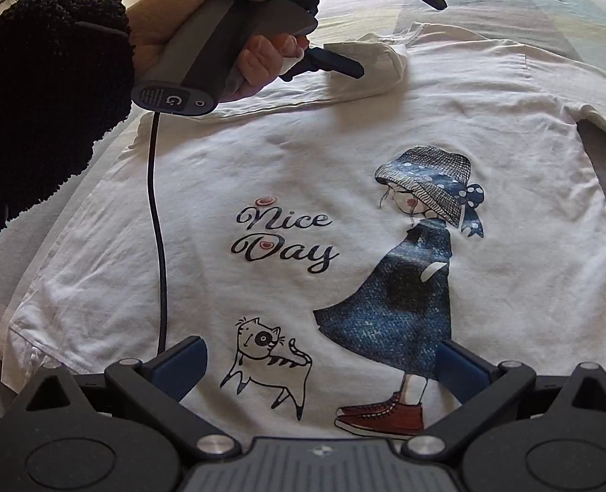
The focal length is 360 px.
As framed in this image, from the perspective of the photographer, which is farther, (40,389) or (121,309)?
(121,309)

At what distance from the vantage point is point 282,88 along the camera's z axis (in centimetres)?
35.9

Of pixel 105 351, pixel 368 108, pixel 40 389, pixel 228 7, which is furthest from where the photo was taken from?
pixel 368 108

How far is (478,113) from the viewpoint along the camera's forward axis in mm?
242

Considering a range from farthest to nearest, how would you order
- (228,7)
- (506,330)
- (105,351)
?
(105,351) > (228,7) > (506,330)

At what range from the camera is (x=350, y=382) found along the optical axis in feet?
0.49

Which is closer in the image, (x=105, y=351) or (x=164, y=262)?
(x=105, y=351)

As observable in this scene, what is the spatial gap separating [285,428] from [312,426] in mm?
13

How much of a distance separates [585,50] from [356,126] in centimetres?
33.9

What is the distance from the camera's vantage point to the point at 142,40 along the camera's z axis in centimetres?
16.3

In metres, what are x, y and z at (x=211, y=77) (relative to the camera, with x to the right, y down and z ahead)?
(-0.046, -0.083, 0.158)

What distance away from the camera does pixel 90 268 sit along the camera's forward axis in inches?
10.51

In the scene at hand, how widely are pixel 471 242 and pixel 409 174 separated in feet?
0.21

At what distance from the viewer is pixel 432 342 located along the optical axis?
15.2cm

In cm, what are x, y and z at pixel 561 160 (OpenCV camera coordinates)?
(17.4, -6.1, 19.1)

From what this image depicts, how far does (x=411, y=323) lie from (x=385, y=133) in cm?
15.4

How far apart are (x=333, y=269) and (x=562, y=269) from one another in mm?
125

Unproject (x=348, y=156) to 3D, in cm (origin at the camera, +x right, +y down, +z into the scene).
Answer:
(3.2, -6.5, 25.0)

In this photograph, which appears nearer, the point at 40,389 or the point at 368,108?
the point at 40,389

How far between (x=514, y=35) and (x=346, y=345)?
441mm

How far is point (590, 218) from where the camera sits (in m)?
0.16

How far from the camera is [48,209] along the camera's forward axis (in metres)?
0.38

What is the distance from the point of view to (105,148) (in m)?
0.43
